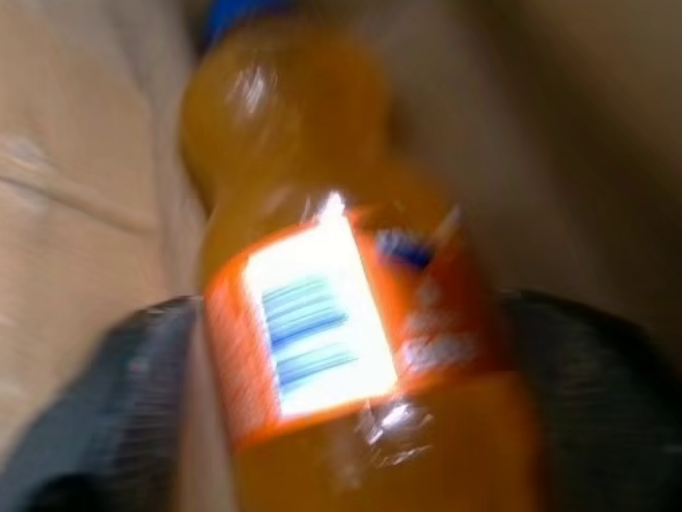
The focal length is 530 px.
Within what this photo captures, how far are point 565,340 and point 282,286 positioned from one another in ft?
0.151

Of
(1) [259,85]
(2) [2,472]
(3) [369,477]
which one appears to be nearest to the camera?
(2) [2,472]

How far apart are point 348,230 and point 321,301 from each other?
1.3 centimetres

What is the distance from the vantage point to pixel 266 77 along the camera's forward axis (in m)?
0.114

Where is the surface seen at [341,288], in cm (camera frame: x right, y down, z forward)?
(0.0, 0.5, 8.6)

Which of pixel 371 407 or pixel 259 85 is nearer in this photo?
pixel 371 407

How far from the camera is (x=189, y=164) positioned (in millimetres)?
112

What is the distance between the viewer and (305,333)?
86 mm

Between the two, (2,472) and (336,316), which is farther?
(336,316)

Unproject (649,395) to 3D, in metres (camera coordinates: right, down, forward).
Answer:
(0.040, 0.018, 0.071)

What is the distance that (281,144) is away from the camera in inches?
4.23

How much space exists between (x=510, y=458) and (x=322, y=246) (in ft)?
0.143

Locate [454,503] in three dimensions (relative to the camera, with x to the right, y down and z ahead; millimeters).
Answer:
(16, 36, 77)

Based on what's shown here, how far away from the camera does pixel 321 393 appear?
0.270ft

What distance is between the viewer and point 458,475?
0.078m

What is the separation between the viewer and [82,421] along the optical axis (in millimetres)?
62

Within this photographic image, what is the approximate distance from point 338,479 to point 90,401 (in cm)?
3.7

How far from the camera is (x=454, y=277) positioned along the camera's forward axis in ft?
0.301

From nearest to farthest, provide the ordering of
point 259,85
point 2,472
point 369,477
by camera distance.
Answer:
point 2,472 → point 369,477 → point 259,85

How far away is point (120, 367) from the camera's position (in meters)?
0.073

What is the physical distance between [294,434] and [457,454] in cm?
2.4
